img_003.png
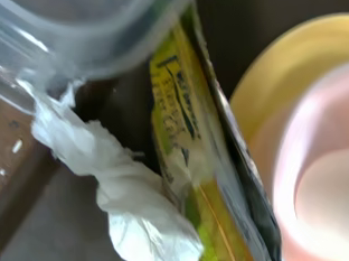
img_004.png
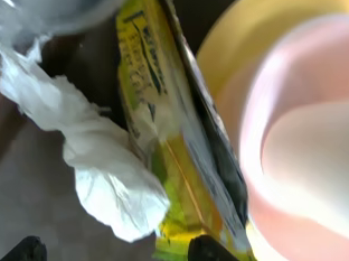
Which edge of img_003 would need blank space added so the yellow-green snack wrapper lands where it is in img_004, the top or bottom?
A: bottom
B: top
A: bottom
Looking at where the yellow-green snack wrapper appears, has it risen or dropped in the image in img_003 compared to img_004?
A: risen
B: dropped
B: dropped
